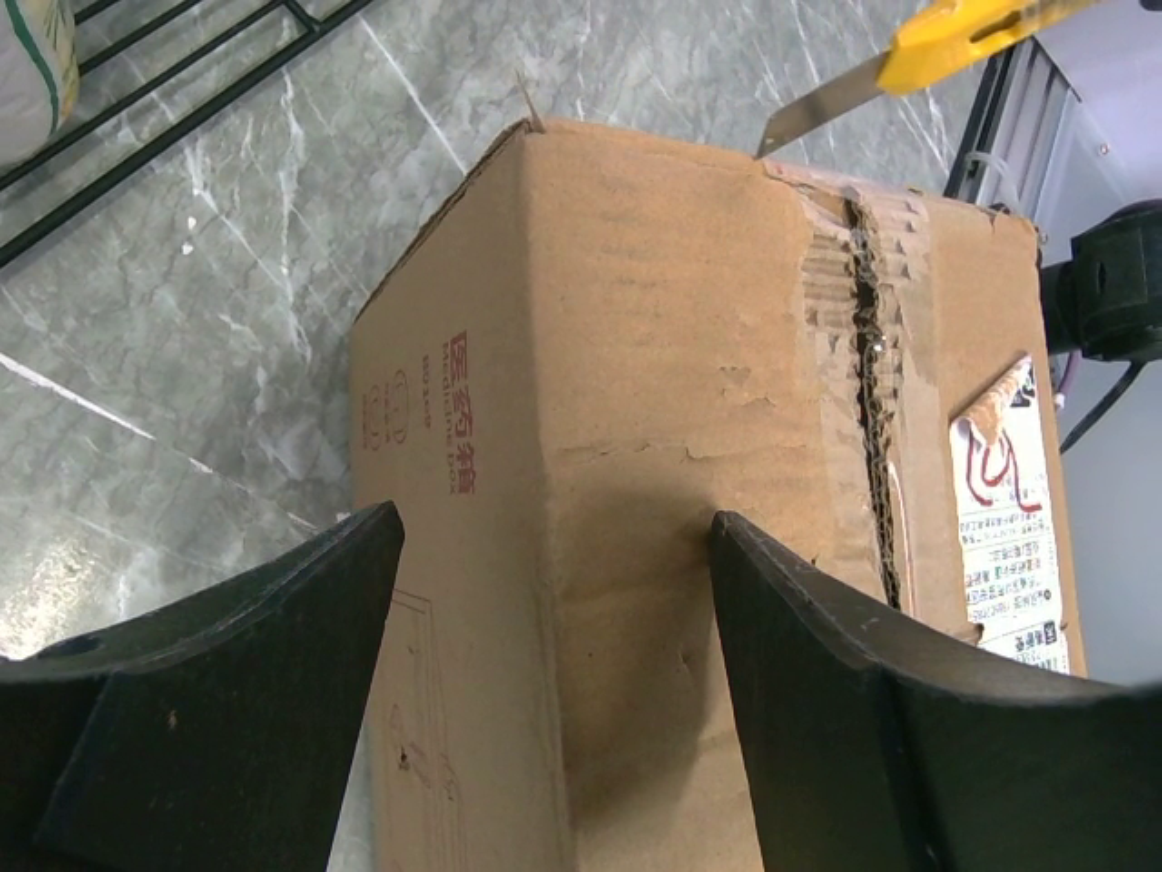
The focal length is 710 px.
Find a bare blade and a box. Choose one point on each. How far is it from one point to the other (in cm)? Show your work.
Bare blade: at (854, 89), depth ≈ 15.3 cm
Box: at (640, 335), depth ≈ 14.5 cm
Offset in the image plane ≈ 7.2 cm
Depth offset = 15.3 − 14.5 = 0.8 cm
Total distance = √(offset in the image plane² + depth offset²) = √(7.2² + 0.8²) = 7.2 cm
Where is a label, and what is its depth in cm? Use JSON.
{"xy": [1003, 476], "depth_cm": 20.4}
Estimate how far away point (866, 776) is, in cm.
6.7
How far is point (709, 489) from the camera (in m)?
0.150
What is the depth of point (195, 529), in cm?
26.6
